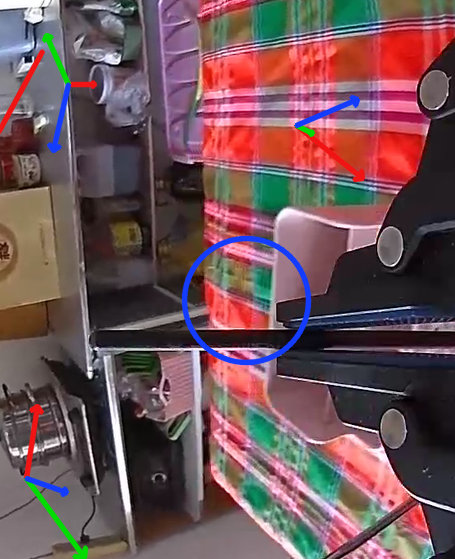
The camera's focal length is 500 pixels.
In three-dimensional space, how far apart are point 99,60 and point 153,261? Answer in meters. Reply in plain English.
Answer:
The distance of point 99,60 from point 153,261 is about 0.65 m.
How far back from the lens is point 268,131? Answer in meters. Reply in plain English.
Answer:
In this image, the depth of point 268,131 is roughly 0.52 m.
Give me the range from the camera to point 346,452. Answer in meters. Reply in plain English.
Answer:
Point 346,452 has a depth from the camera of 0.49 m.
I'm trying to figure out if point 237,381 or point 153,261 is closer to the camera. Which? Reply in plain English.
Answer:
Depth-wise, of point 237,381 and point 153,261, the nearer is point 237,381.
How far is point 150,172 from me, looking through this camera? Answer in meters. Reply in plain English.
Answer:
Point 150,172 has a depth from the camera of 1.49 m.
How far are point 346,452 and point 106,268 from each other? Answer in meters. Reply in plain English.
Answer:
Point 346,452 and point 106,268 are 1.16 m apart.
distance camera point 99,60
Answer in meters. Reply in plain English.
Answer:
Point 99,60 sits 1.37 m from the camera.
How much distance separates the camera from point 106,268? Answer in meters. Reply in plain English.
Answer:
From where the picture was taken, point 106,268 is about 1.52 m away.
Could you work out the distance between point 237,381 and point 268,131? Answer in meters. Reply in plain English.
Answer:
Taking depth into account, point 237,381 and point 268,131 are 0.32 m apart.
